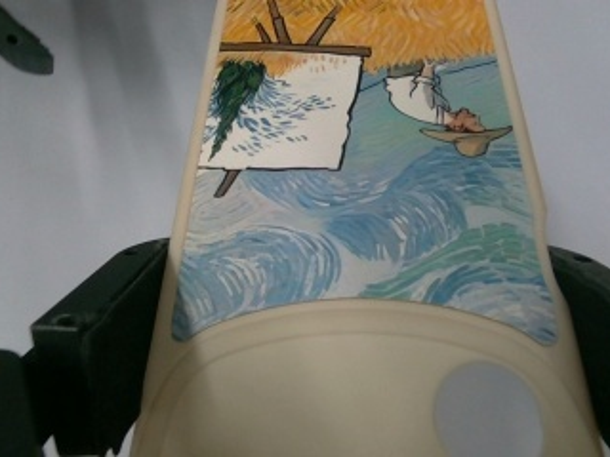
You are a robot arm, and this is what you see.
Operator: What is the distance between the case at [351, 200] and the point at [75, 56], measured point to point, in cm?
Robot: 23.3 cm
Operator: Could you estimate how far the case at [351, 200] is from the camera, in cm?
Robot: 7.6 cm
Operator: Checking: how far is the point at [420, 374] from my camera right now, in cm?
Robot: 6.4 cm
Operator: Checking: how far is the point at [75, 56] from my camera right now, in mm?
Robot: 236 mm
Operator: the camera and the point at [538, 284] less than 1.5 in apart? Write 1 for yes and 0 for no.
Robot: 0
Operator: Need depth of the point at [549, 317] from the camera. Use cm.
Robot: 6.7 cm
